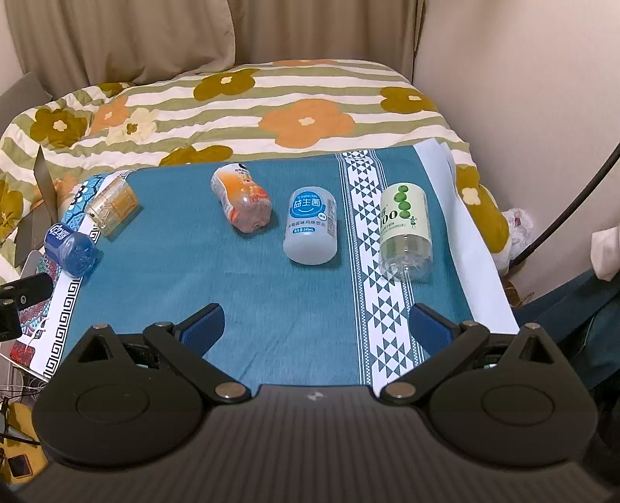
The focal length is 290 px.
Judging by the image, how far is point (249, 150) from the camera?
29.07 inches

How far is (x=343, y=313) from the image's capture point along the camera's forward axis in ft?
0.988

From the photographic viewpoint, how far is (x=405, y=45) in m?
1.058

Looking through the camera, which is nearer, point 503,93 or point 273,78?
point 503,93

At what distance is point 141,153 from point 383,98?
842 mm

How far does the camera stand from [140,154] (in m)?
0.767

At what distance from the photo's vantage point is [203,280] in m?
0.323

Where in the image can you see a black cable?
(573, 209)

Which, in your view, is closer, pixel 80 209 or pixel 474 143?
pixel 80 209

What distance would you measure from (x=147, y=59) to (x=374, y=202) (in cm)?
140.4

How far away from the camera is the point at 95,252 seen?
316 millimetres

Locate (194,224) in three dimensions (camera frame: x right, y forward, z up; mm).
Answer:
(-168, 380, 24)

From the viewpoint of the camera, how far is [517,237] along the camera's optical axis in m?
0.617

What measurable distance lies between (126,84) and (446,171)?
1.585 m

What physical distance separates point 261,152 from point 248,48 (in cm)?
77.7

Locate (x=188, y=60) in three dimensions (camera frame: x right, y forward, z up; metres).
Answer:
(-0.592, 1.063, 0.853)

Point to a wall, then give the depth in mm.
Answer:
(522, 96), 557 mm

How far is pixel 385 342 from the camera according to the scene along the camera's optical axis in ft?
0.914

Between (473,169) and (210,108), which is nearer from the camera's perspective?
(473,169)
